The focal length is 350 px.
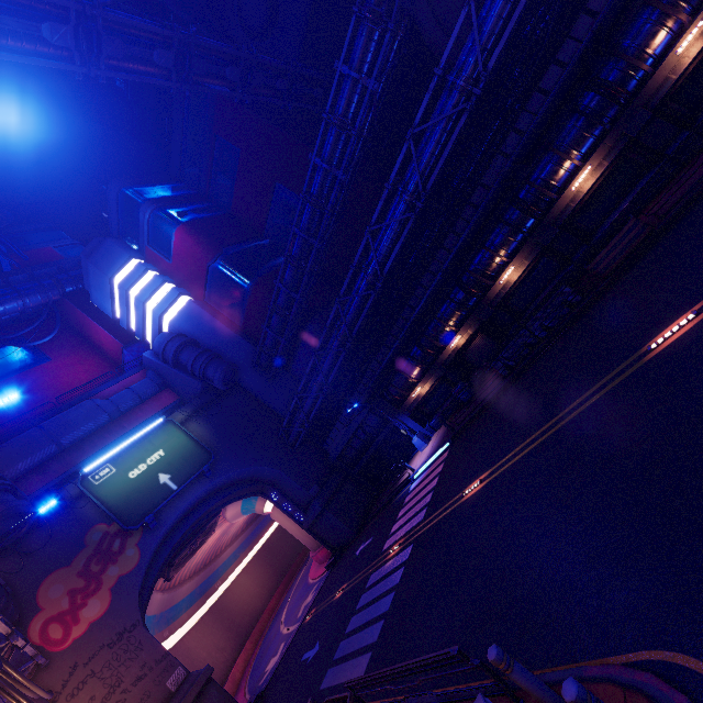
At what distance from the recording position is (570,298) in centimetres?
1523

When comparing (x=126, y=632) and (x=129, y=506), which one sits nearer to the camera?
(x=126, y=632)

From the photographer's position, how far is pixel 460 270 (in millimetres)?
19703

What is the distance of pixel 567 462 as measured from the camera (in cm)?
862

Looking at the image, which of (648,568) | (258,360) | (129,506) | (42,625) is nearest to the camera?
(648,568)

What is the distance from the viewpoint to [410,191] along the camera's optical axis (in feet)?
58.5

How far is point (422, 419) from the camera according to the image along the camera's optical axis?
26484 mm

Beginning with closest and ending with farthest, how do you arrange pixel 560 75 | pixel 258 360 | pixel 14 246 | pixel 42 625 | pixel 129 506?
pixel 560 75 < pixel 42 625 < pixel 129 506 < pixel 258 360 < pixel 14 246

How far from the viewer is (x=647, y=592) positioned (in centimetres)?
489

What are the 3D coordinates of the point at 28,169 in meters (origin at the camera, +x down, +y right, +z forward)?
(-28.90, -51.42, 55.88)

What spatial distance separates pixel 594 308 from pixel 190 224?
36103 millimetres

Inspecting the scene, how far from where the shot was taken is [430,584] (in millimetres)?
11180

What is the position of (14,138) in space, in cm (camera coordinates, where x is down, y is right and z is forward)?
(-3116, -4936, 5153)

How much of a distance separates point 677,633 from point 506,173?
16.0 meters

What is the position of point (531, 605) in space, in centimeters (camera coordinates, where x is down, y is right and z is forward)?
(485, 342, 670)

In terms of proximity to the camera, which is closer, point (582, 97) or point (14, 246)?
point (582, 97)

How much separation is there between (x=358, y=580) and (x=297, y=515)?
48.4 ft

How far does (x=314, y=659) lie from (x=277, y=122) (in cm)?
4212

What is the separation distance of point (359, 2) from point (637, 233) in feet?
58.1

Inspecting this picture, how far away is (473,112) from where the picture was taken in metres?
16.2

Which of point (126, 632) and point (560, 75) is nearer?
point (560, 75)

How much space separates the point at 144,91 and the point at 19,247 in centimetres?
2838

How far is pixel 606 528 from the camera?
623 centimetres
